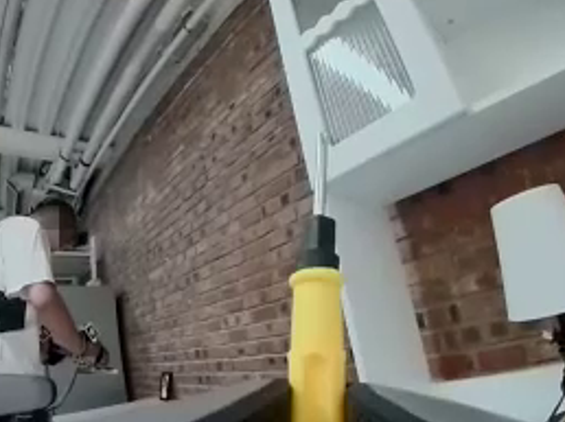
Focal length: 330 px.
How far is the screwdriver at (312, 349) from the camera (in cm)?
11.6
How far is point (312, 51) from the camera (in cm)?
64.0
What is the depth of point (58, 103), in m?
2.106
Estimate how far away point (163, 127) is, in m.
1.866
